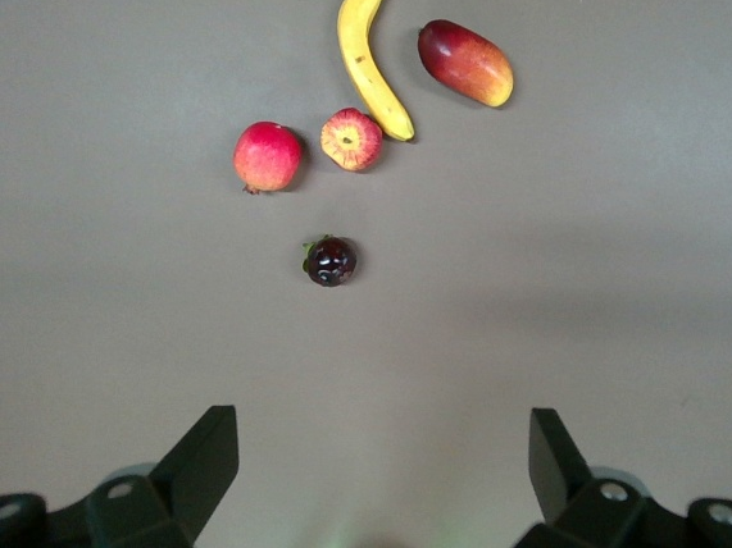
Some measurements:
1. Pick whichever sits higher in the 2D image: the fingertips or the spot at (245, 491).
the fingertips
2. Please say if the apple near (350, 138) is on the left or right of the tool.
left
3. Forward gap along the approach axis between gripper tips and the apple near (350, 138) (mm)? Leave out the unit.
398
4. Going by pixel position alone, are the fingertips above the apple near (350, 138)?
no
